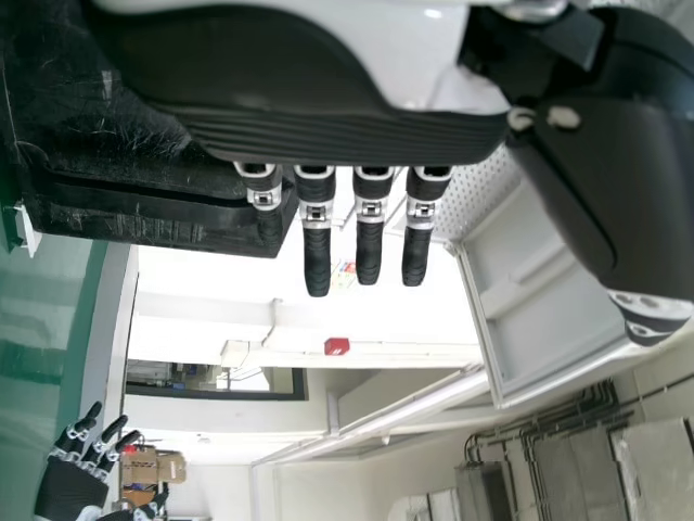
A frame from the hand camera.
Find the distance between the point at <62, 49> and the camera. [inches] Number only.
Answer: 8.1
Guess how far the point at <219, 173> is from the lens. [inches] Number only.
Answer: 11.9
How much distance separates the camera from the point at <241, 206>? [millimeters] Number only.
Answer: 300
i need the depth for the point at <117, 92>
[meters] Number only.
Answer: 0.241
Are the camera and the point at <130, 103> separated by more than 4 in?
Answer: yes
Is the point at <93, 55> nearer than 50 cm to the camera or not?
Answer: yes
